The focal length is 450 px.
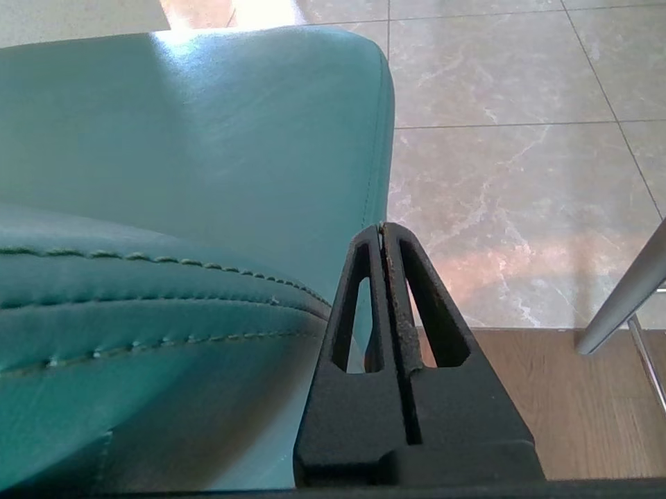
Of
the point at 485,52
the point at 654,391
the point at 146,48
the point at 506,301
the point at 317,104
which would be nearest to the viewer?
the point at 317,104

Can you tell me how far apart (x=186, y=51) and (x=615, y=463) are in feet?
2.775

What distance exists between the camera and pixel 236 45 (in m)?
0.393

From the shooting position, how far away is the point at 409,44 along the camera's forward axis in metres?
1.526

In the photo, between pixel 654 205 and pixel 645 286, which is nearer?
pixel 645 286

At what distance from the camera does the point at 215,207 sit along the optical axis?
10.78 inches

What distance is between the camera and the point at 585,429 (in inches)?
29.05

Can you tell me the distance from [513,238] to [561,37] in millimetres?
881

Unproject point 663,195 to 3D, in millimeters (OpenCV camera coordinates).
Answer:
(772, -127, 1007)

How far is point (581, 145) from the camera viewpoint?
1.139 meters

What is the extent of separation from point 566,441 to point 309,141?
0.715 meters

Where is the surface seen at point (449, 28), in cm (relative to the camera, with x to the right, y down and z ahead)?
(41.3, -77.9, 155.5)

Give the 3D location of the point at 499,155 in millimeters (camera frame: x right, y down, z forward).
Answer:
(436, -245, 1154)

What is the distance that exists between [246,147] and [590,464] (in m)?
0.753

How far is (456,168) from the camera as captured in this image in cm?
114.5

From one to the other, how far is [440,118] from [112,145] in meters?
1.094

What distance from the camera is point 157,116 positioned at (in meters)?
0.348

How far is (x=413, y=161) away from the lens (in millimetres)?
1180

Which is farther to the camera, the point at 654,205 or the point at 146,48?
the point at 654,205

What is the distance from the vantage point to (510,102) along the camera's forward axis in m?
1.280

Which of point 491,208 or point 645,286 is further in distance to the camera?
point 491,208

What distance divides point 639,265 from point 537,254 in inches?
14.31

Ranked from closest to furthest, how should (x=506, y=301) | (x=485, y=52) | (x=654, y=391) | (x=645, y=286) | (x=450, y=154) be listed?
1. (x=645, y=286)
2. (x=654, y=391)
3. (x=506, y=301)
4. (x=450, y=154)
5. (x=485, y=52)
